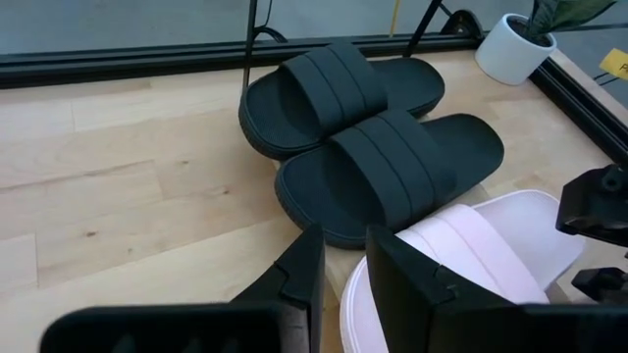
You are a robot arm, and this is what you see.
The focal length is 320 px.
Measured from the fingertips, the pink slide near [494, 239] is 15.4 centimeters away.
To grasp the black slide near [395, 166], the jaws have to slide right.
Projected onto the approach axis, the distance from the fingertips to the black slide near [395, 166] comes to 13.1 centimeters.
